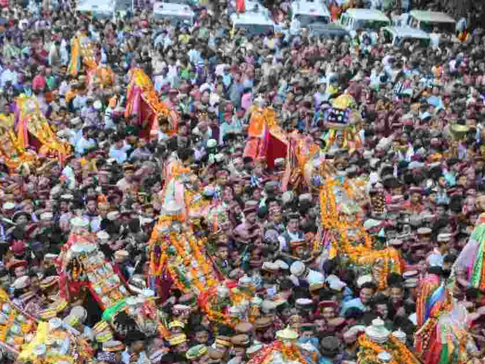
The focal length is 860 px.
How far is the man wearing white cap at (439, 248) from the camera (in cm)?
846.9
